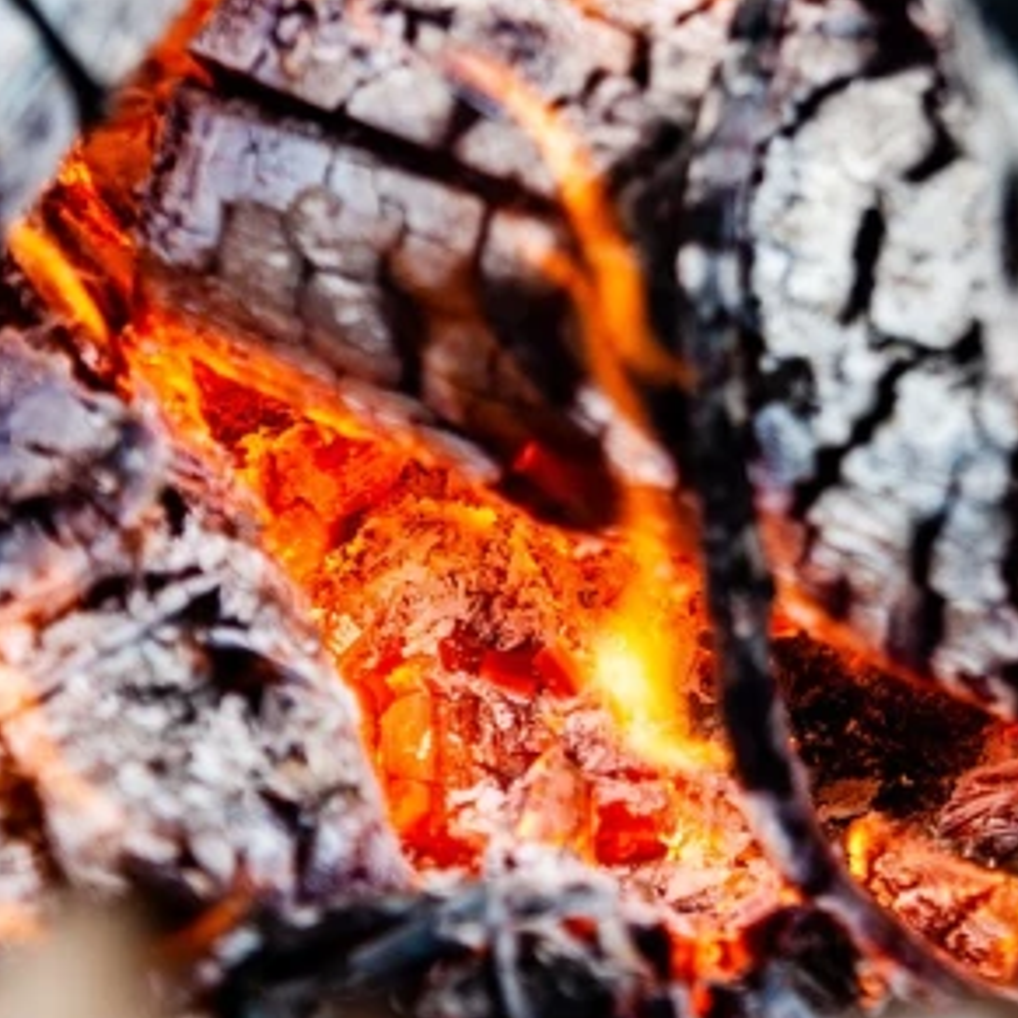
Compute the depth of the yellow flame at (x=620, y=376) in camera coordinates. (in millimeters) 402 mm
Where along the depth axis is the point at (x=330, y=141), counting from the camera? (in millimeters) 431 mm
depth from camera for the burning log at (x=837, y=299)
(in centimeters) 39.4 cm
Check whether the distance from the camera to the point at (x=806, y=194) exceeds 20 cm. yes
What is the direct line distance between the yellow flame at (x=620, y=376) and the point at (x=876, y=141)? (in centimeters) 6.0 cm
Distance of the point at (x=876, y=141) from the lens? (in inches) 15.7 in
